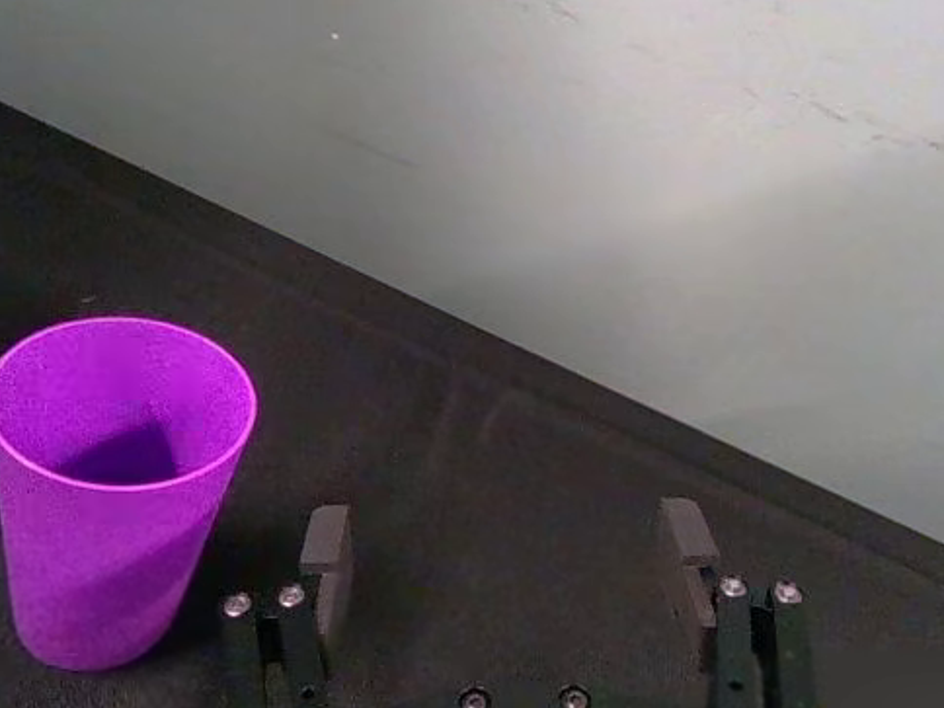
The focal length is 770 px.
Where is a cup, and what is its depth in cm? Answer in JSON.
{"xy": [116, 490], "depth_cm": 16.6}
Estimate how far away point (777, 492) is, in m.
0.385
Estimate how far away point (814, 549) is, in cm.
36.1
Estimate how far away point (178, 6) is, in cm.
76.2
